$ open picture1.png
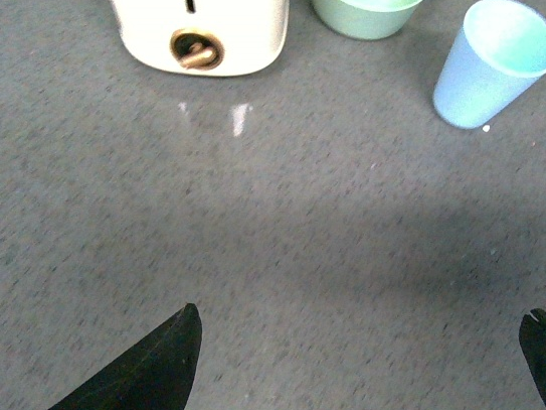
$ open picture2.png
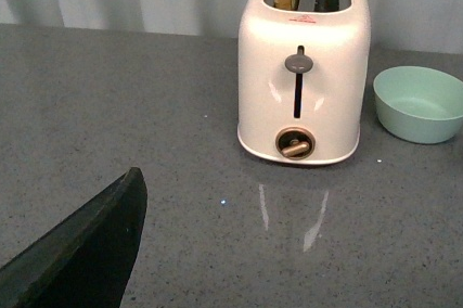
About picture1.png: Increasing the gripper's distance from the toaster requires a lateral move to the right.
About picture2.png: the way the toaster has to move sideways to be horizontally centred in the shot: left.
